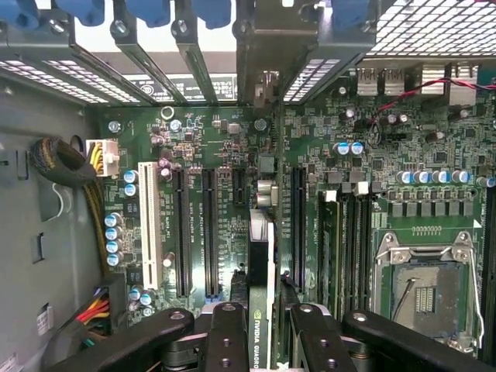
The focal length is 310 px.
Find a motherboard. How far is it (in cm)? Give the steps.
Location: (373, 194)
Edge pixels: (105, 200), (485, 224)
Size in the image = √((485 − 105)² + (224 − 200)²) = 381 px
True size ≈ 27.5 cm
Depth = focal length × true size / size in the image = 310 × 27.5 / 381 = 22.4 cm
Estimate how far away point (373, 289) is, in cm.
22.3
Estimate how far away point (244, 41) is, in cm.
10.6
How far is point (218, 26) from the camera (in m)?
0.099
